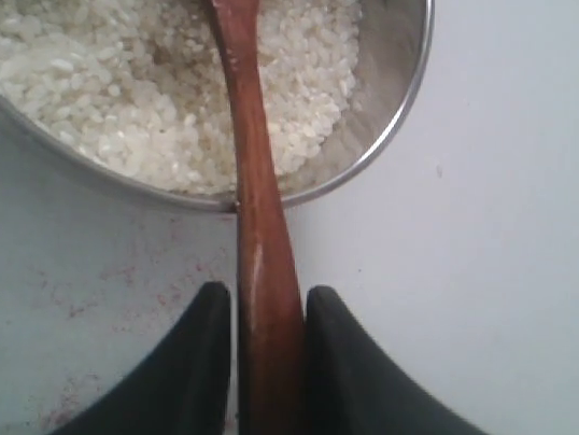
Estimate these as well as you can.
Along the viewing direction, how far away is the rice at (96, 60)? Reply in plain English.
Answer: The rice at (96, 60) sits about 13.2 cm away.
The rice at (96, 60) and point (573, 72): distance? Reply in plain English.
Answer: 31.1 cm
Taking depth into account, what's the distance between point (103, 225) and point (256, 249)? Reply in plain English.
Answer: About 8.5 cm apart.
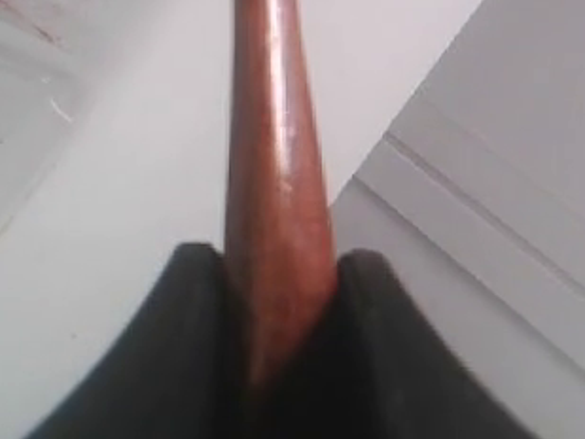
Along the viewing direction, how far away is point (101, 205)? Reply in plain English.
Answer: Point (101, 205) sits about 41.7 cm away.
The spoon at (264, 33) and point (455, 6): distance? Reply in plain English.
Answer: 49.4 cm
Taking depth into account, what's the distance between point (165, 10) and point (296, 277)? Reply in plain English.
Answer: About 28.0 cm apart.
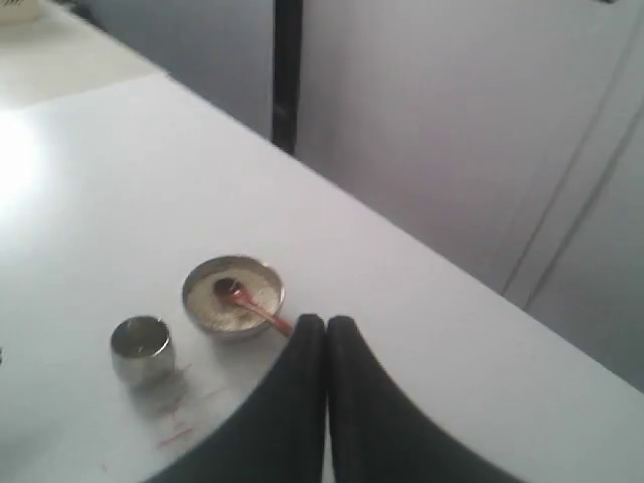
Along the viewing direction, how far away is the bowl at (206, 306)? Reply in plain English.
Answer: The bowl at (206, 306) sits about 68.5 cm away.
The bowl at (206, 306) and the cup at (142, 347): distance? Reply in plain English.
Answer: 9.8 cm
Taking depth into account, what's the distance between point (418, 174) and point (216, 397)? Reply in plain English.
Answer: About 89.1 cm apart.
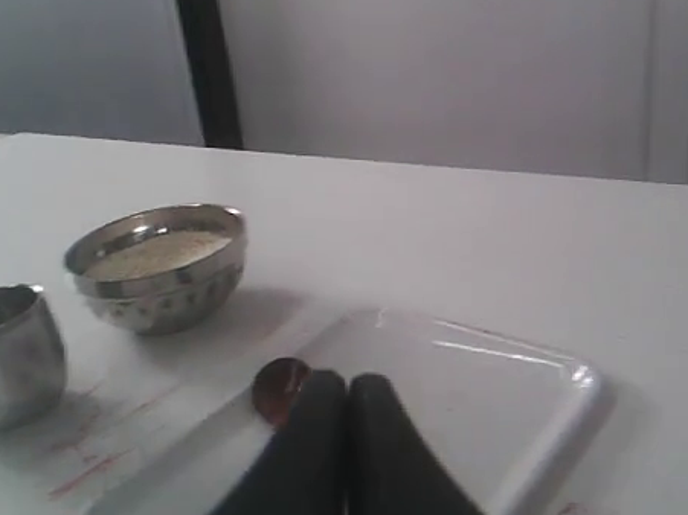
Along the viewing direction, how far away is point (235, 323)? Reply in plain English.
Answer: Point (235, 323) sits about 59.8 cm away.
Point (472, 8) and the tray at (533, 396): distance? Reply in plain English.
Answer: 82.3 cm
Taking depth into account, what's the distance between point (398, 224) and point (38, 314)? Reply in plain English.
Answer: About 35.0 cm apart.
